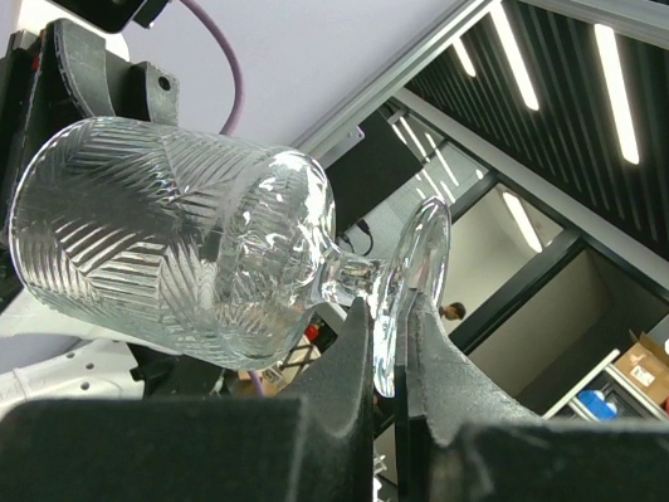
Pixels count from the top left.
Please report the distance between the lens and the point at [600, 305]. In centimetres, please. 365.1 cm
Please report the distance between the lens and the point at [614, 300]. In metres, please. 3.620 m
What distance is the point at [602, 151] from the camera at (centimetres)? 327.5 cm
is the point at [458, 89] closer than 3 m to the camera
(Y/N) N
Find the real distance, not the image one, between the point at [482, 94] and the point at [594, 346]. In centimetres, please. 207.4 cm
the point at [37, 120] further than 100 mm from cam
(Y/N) Y
